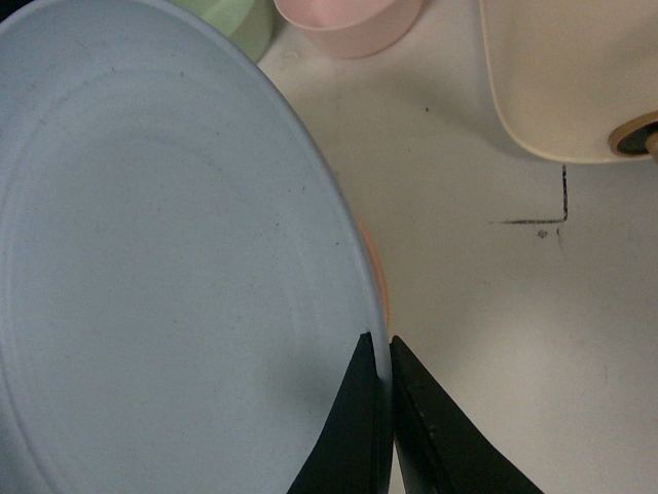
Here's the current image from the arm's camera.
Can you tell how far the spot at (459, 24) is from the camera, in cm?
~29.3 centimeters

Is the spot at (209, 436) nearer to the camera than the spot at (102, 345), or the other way round?
the spot at (209, 436)

Work out how far the spot at (421, 454) is from the camera's viewpoint. (Unit: cm)
~7.1 centimeters

Which of the spot at (489, 355) and the spot at (44, 126) is the camera farther from?
the spot at (489, 355)

How far is the spot at (421, 454) located from the spot at (113, 145), in cm?
~14.4 centimeters

How far into the scene is the spot at (113, 145), counting from the camera, in cm?
~15.0 centimeters

